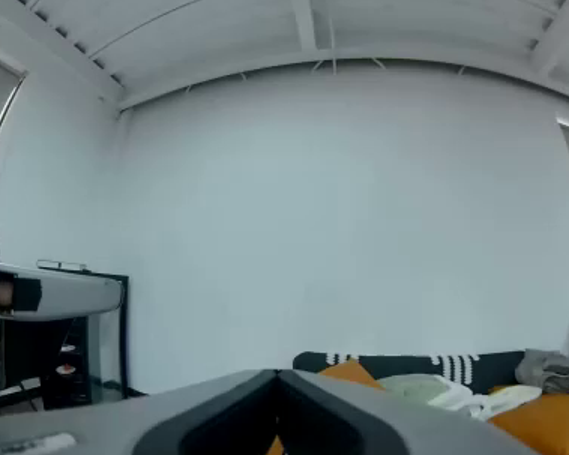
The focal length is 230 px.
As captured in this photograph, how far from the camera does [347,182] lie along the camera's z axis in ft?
4.45

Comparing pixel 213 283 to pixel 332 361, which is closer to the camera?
pixel 332 361

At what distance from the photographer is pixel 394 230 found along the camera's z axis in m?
1.23

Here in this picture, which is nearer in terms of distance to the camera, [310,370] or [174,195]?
[310,370]

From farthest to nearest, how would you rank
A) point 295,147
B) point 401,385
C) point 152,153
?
1. point 152,153
2. point 295,147
3. point 401,385

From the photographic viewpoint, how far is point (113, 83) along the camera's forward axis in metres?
1.69

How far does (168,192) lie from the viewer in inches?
63.37

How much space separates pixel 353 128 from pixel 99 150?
2.13m

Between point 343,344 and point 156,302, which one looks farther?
point 156,302

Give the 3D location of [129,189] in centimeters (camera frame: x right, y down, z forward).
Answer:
(-131.3, -34.8, 172.0)

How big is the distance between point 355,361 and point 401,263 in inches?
23.22

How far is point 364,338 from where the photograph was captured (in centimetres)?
111.6

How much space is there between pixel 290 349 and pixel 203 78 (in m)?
2.11

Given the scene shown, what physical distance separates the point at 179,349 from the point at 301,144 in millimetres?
1593

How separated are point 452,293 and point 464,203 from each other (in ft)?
1.80

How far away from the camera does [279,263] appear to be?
131.5 centimetres

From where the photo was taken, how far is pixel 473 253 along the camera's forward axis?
3.593ft

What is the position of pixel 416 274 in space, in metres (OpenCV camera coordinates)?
(0.741, 0.247, 1.145)

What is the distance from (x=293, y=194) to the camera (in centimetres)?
140.6

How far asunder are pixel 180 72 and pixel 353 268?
213.4 cm

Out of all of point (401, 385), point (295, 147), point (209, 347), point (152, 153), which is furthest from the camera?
point (152, 153)

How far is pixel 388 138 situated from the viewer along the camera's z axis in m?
1.37

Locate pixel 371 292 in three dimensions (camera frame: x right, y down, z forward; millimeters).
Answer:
(485, 351, 1174)
